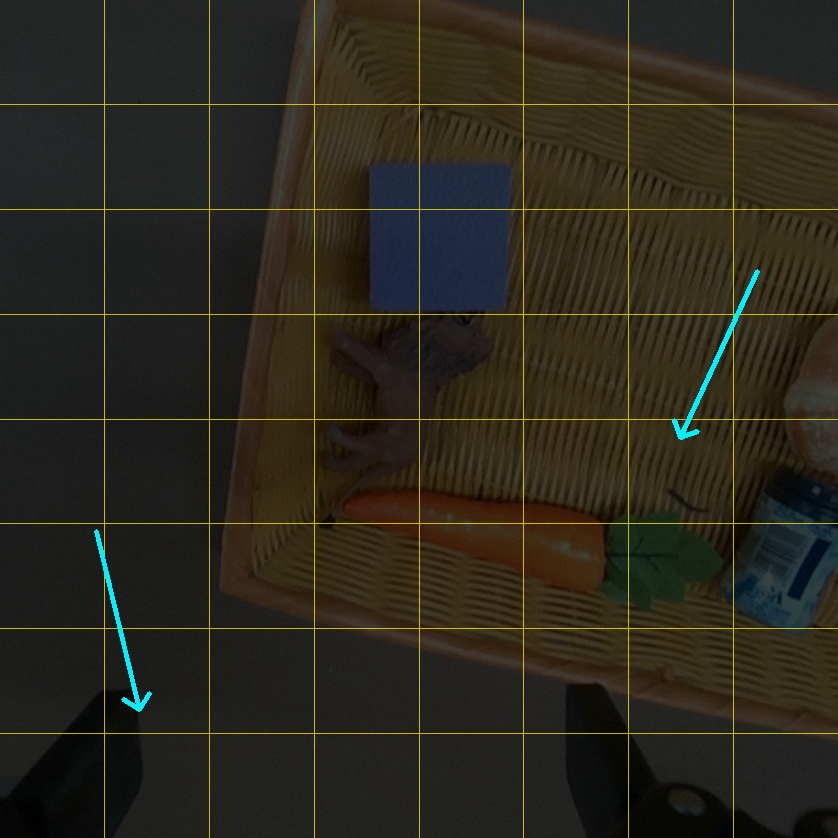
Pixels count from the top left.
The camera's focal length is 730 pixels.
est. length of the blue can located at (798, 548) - 3 in
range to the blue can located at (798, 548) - 14 in
